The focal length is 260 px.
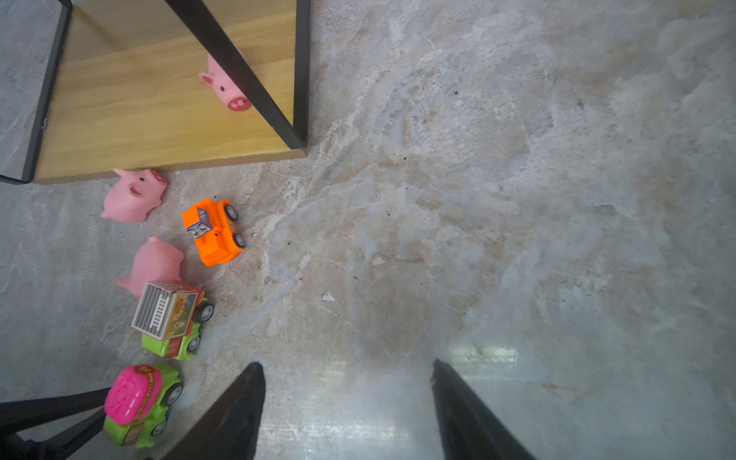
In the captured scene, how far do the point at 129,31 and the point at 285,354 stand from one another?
33.3cm

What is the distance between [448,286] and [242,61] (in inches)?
6.39

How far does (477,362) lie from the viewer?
155 mm

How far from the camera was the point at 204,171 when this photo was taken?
8.80 inches

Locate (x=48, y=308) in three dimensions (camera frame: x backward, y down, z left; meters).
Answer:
(-0.232, 0.067, 0.271)

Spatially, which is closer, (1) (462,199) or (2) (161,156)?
(1) (462,199)

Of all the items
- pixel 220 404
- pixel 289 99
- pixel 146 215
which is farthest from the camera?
pixel 146 215

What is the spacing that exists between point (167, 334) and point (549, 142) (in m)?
0.275

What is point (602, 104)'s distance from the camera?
0.167 meters

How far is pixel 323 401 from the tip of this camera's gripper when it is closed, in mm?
94

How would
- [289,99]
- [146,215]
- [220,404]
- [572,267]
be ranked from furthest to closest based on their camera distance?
[146,215]
[289,99]
[572,267]
[220,404]

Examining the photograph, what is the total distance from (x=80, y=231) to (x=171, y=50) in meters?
0.180

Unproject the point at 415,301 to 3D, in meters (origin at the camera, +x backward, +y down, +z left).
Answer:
(-0.169, 0.044, -0.043)

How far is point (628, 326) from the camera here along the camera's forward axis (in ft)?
0.470

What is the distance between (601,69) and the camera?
17.1 centimetres

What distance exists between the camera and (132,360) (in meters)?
0.205

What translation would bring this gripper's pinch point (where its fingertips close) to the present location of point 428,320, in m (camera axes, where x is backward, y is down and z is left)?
(-0.071, 0.004, -0.052)

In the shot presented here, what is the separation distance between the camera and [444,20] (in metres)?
0.202

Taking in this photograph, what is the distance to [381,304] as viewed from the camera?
173 mm

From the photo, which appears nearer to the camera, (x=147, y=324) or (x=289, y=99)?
(x=147, y=324)

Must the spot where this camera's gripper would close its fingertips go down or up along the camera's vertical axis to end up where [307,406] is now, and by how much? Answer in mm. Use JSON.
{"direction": "down", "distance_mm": 59}

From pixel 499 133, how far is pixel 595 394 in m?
0.154

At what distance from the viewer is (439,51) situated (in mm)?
198

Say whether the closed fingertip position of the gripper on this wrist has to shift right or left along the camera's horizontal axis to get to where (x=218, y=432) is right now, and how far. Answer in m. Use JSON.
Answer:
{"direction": "left", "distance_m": 0.031}

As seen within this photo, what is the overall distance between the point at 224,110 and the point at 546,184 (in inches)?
9.70

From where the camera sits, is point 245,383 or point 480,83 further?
point 480,83

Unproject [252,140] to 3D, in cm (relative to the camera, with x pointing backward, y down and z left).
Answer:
(-20.5, -6.7, 7.7)
